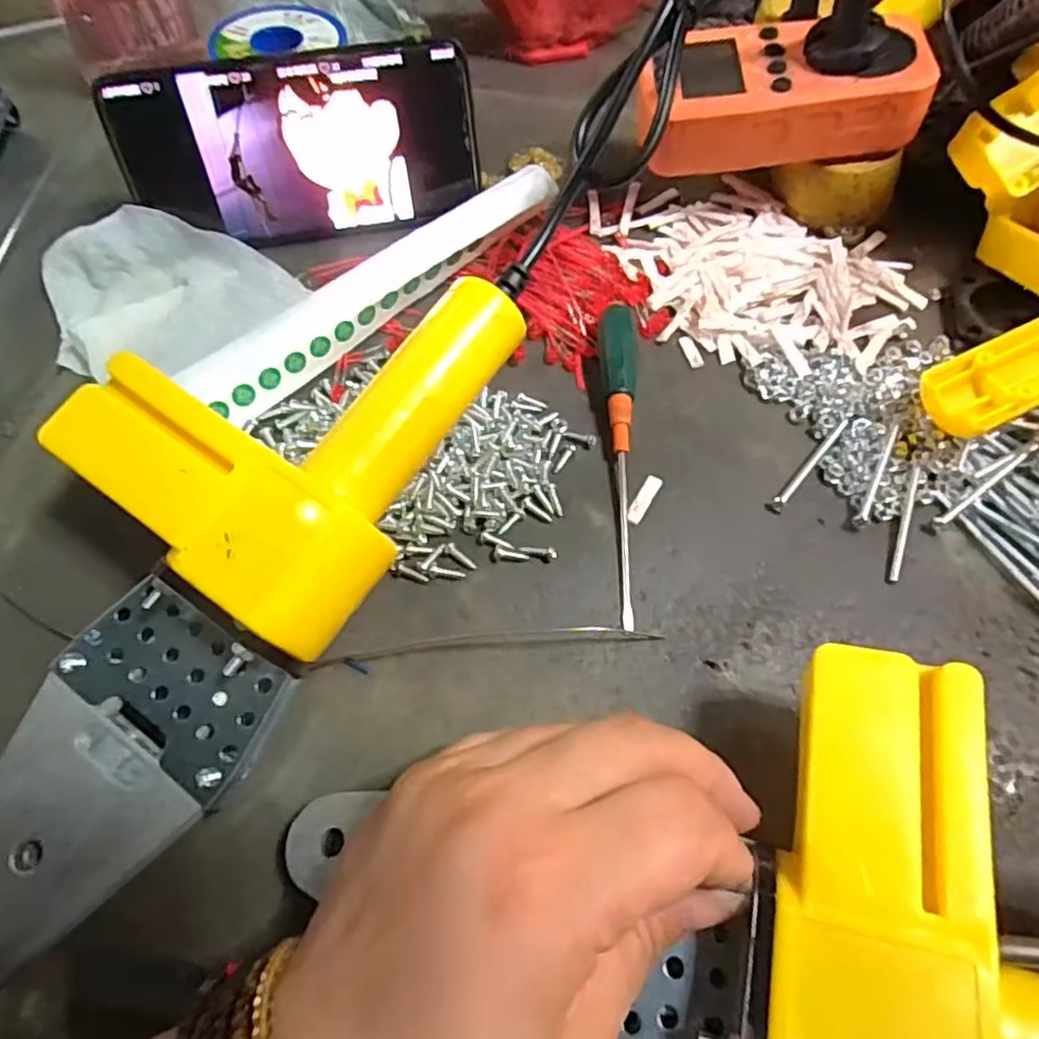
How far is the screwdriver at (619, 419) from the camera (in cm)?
27.5
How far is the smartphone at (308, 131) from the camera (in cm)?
32.4
